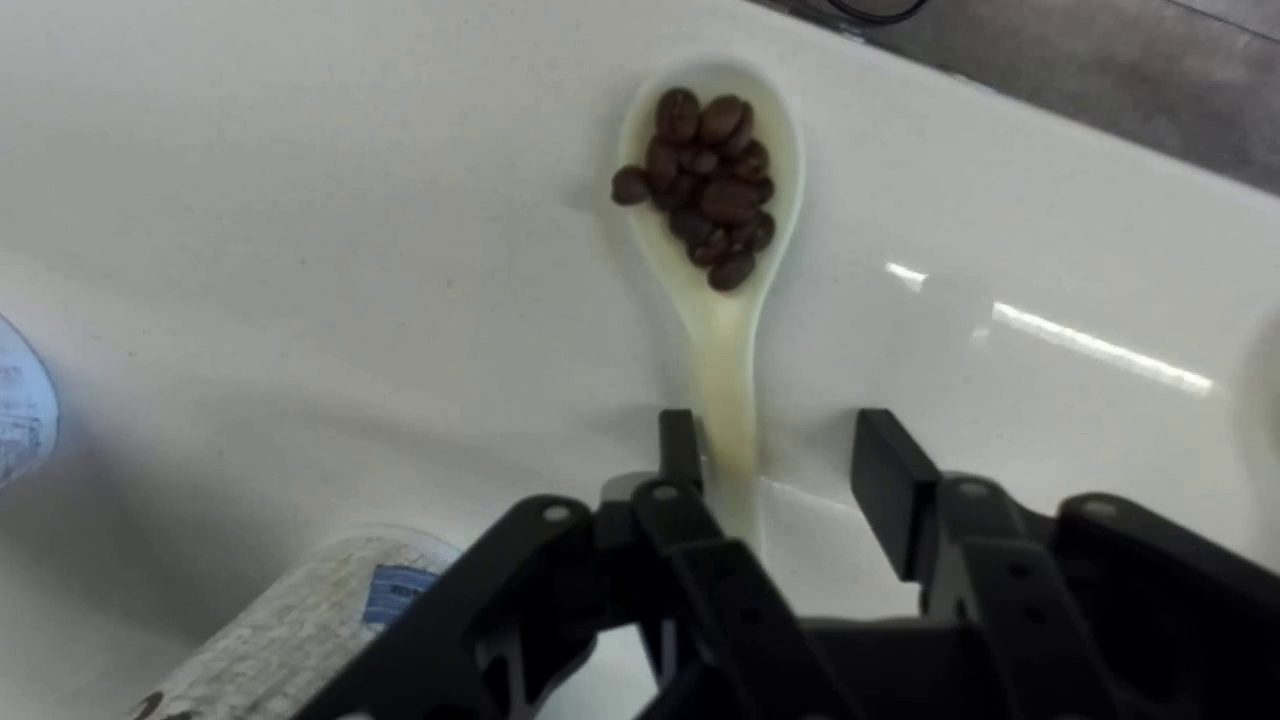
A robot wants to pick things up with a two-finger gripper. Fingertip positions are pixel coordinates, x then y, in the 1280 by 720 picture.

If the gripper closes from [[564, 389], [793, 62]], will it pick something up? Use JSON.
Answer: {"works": false, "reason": "slips"}

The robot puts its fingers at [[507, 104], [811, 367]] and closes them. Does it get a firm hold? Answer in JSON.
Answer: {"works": true}

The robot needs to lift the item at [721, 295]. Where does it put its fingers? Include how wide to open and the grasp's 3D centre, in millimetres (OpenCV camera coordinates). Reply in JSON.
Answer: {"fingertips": [[501, 162], [904, 257]], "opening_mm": 86, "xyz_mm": [12, -32, 152]}

